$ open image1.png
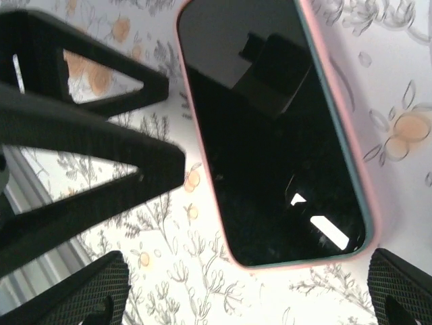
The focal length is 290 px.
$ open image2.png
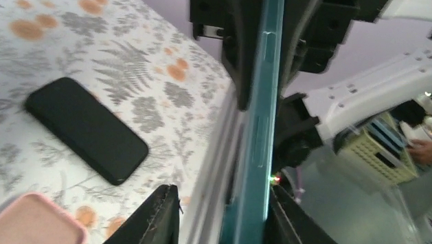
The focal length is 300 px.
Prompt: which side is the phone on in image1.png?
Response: right

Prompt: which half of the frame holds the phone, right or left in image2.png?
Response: left

